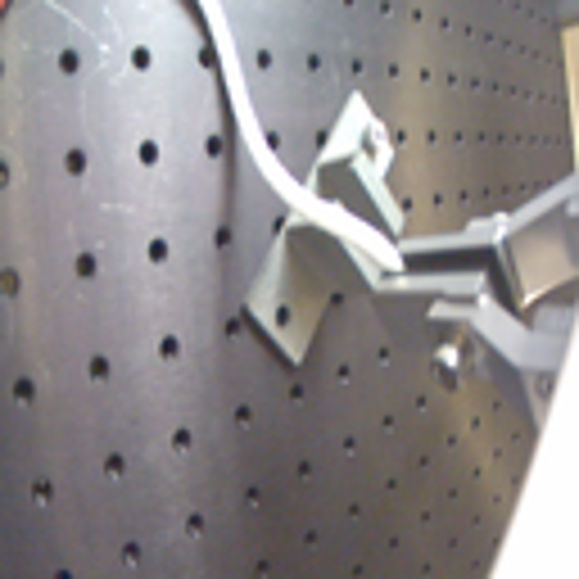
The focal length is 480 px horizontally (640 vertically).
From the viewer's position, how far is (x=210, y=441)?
0.163m

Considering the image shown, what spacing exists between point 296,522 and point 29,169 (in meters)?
0.141

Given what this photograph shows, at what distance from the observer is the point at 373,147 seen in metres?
0.198

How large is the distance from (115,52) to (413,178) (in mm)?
145

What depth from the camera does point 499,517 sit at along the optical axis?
0.947 feet

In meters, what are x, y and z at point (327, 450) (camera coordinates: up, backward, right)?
(-0.050, -0.196, 0.014)

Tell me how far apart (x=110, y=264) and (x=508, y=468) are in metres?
0.270

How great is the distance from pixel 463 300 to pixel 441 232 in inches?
5.40

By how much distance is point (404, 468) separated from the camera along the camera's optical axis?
22.5cm

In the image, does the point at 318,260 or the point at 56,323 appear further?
the point at 318,260

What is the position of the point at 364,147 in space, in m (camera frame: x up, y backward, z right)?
(0.047, -0.200, 0.030)

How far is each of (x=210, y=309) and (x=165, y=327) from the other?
0.057 ft

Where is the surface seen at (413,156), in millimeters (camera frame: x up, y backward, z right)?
(50, -224, 59)

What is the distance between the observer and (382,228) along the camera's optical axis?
0.177m

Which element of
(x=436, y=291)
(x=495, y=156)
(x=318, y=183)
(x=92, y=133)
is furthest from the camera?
(x=495, y=156)

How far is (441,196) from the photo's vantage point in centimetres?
23.9

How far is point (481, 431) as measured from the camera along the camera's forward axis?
0.878 ft

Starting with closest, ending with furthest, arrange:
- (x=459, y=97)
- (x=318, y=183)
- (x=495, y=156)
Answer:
(x=318, y=183) < (x=459, y=97) < (x=495, y=156)

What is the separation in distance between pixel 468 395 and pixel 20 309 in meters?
0.227

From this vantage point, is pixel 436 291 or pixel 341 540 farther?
pixel 341 540

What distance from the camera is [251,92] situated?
0.170 meters

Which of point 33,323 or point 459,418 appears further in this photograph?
point 459,418

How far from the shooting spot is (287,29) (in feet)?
0.589
